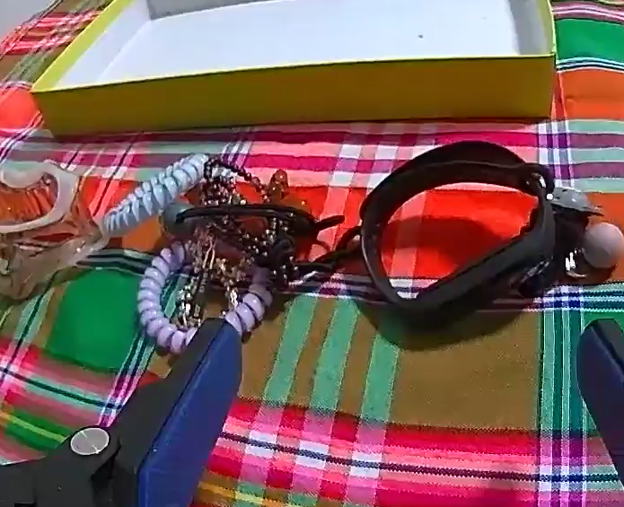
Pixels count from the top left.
<question>distance from camera to point column 137, row 242? Round it.</question>
<answer>approx. 23 cm</answer>
<question>which one closer to camera, point column 235, row 423 or point column 463, row 17?</question>
<answer>point column 235, row 423</answer>
<question>What's the 3D distance point column 92, row 63 to point column 527, row 72? Round it.</question>
<answer>approx. 27 cm</answer>
<question>Seen from the camera, which is farther off, point column 527, row 72 or point column 372, row 21?</question>
<answer>point column 372, row 21</answer>
